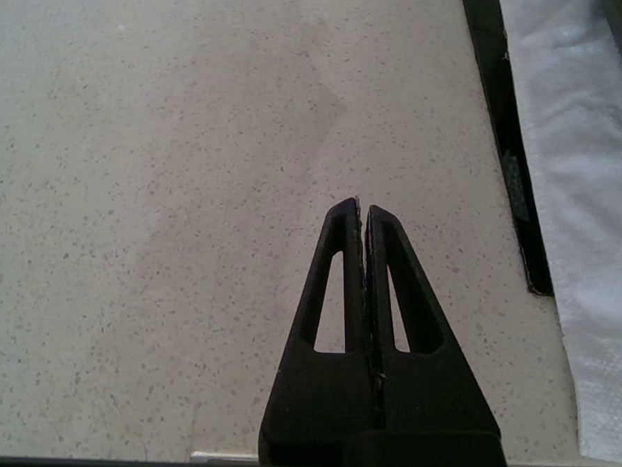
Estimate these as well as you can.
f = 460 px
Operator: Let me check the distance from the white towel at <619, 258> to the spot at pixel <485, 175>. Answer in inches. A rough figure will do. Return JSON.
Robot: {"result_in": 4}
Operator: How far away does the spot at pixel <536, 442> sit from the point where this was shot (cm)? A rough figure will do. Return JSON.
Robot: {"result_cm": 26}
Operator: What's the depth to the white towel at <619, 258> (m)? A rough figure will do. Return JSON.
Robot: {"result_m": 0.31}
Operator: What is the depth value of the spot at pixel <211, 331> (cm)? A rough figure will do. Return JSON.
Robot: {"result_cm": 31}
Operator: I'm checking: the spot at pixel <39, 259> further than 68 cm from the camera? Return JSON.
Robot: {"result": false}
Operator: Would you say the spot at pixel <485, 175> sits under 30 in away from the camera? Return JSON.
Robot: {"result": true}
